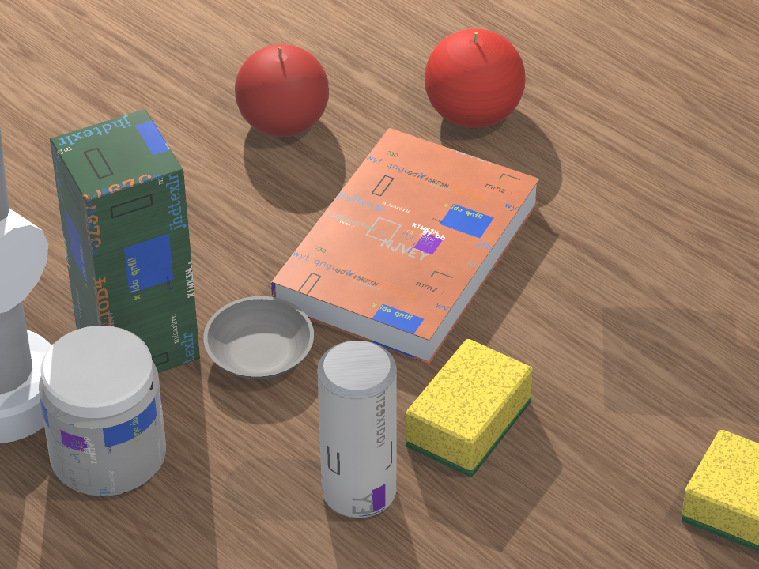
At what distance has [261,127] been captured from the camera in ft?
6.337

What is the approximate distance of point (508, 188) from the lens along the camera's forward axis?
1.876 m

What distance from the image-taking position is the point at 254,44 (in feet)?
6.702

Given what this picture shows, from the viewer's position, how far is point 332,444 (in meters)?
1.627

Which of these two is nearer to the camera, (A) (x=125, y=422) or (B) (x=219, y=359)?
(A) (x=125, y=422)

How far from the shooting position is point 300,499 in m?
1.692

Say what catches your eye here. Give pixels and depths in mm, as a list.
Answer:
- sponge (469, 407): 1700 mm
- jar (102, 411): 1628 mm

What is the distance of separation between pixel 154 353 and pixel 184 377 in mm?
31

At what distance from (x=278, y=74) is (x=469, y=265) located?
23.4 centimetres

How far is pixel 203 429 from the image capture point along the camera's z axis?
1738 mm

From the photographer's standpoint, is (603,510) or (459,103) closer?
(603,510)

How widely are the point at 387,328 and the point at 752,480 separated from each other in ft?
0.985

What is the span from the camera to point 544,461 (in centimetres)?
171.5

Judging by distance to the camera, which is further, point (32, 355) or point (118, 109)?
point (118, 109)

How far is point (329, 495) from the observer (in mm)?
1672

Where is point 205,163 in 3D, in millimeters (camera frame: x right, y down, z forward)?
(-142, -99, 1938)

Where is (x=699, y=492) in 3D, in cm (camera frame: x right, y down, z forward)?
(22.1, 14.4, 164.8)

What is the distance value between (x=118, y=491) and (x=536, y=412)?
310 millimetres
